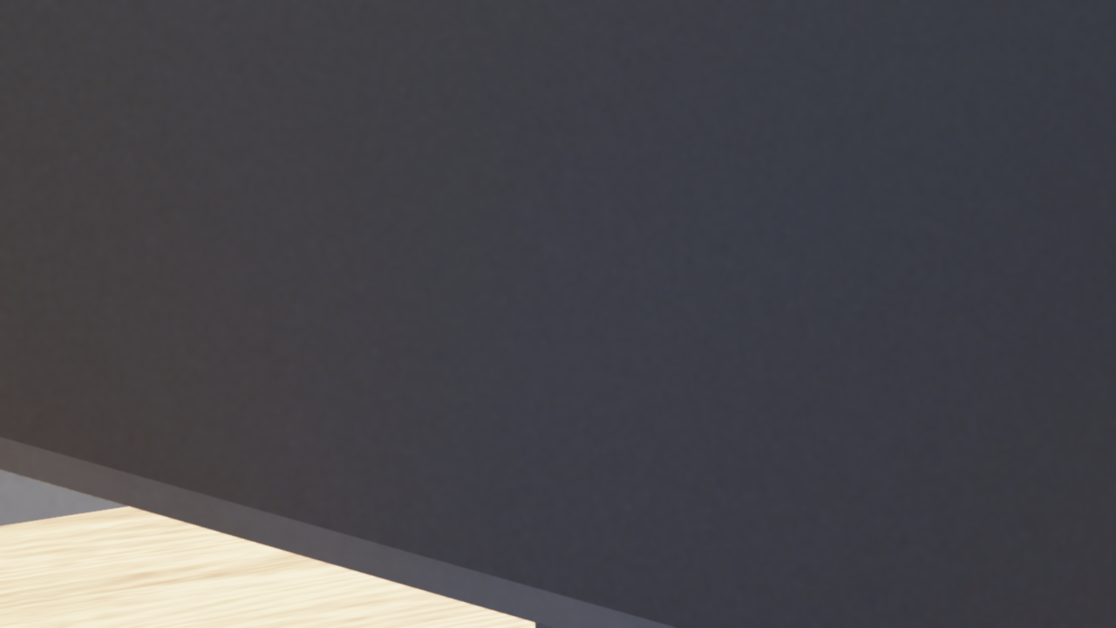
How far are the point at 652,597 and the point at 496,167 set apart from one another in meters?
0.119

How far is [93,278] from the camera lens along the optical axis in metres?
0.872

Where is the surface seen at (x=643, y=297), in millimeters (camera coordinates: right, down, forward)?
(20, -4, 800)

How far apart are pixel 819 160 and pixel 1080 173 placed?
0.061 metres

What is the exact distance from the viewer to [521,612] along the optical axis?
33.96 inches

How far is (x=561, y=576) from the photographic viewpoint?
85.1 centimetres

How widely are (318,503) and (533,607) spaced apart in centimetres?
6.3

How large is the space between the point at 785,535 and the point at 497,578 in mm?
86

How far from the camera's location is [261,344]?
0.858 meters

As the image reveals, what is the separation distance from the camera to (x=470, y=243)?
815 millimetres

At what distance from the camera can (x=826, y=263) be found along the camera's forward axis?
0.774 metres

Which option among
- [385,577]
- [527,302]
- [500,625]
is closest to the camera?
[527,302]

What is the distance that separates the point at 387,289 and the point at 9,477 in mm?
1571

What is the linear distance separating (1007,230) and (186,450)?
0.246 metres

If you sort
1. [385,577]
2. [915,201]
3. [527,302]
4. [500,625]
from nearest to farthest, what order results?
1. [915,201]
2. [527,302]
3. [385,577]
4. [500,625]

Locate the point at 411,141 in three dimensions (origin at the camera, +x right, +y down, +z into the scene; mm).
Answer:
(-35, -41, 809)

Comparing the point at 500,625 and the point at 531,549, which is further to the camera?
the point at 500,625

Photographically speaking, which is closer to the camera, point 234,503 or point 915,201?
point 915,201

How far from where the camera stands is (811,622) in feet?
2.702

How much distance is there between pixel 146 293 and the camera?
86.7cm

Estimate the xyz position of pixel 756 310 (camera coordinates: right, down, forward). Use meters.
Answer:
(0.046, -0.001, 0.788)

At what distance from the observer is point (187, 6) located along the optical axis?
819 millimetres

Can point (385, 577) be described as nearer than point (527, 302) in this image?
No
